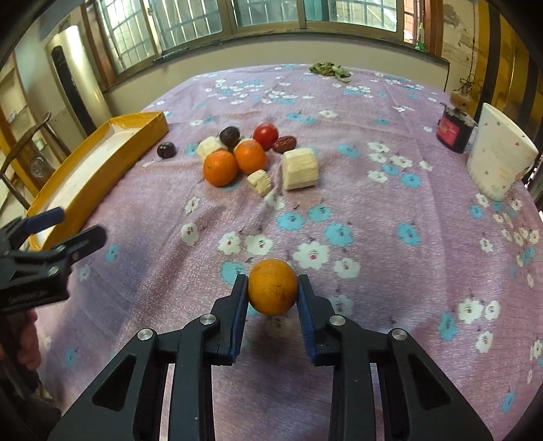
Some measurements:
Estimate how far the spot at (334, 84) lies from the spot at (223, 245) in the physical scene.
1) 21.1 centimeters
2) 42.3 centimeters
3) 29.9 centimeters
2
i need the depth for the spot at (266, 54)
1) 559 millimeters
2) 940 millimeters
2
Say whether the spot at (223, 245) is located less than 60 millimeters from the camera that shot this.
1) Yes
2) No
2
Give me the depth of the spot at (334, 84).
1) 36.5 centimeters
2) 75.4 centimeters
1
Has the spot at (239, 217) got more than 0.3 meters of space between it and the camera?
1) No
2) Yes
1
